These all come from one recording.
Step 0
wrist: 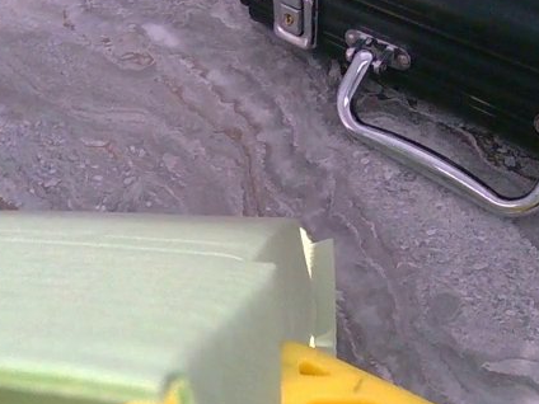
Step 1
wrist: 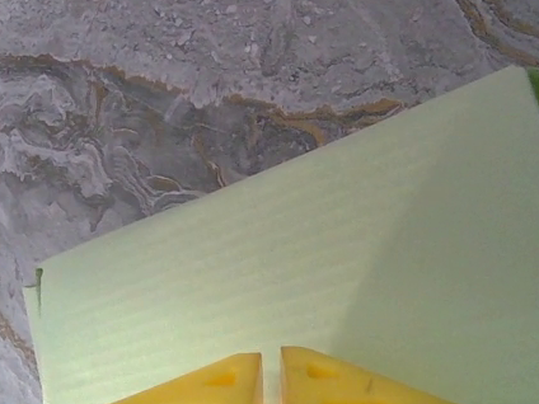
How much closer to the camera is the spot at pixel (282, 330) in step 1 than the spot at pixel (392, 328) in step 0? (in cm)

8.2 cm.

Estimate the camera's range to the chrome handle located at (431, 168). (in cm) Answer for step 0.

About 21.5 cm.

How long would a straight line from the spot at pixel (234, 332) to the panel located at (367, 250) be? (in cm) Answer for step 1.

About 3.5 cm.

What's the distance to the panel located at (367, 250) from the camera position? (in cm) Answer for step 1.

About 9.4 cm.

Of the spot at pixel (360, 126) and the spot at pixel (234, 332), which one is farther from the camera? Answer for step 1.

The spot at pixel (360, 126).

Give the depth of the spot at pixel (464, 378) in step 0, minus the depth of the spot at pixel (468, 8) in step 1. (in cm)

3.7 cm.

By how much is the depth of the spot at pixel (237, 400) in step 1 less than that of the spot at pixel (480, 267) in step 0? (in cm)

12.3 cm.

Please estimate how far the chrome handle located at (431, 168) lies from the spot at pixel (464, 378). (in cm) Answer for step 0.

About 8.7 cm.

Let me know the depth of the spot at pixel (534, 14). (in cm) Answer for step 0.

About 18.7 cm.

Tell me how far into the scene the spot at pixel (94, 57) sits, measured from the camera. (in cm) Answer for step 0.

About 29.1 cm.

